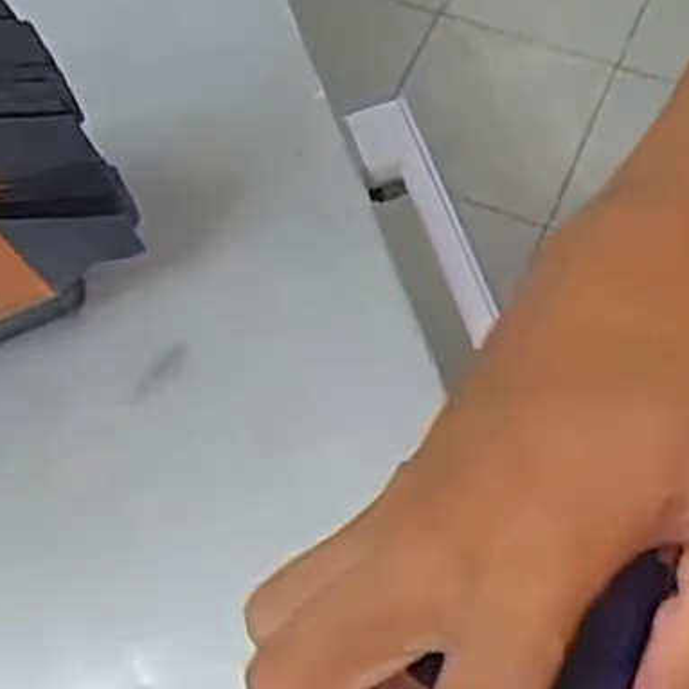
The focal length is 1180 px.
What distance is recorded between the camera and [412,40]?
183.1cm

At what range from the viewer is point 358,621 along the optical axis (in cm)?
26.2

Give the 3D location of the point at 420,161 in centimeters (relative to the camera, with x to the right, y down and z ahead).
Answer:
(5.1, -12.4, 78.9)

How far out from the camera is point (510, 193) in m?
1.64

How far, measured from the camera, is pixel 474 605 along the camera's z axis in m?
0.25

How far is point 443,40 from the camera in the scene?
5.688ft

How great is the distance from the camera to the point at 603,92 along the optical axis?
5.480ft

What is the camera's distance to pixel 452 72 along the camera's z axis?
1.68 metres

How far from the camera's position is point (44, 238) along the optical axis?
612 mm

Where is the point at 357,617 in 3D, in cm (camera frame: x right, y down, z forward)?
(0.4, 5.8, 26.3)

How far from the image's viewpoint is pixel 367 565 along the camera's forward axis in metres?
0.27

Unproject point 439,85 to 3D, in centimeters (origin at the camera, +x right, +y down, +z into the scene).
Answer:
(13.6, -37.2, 166.3)
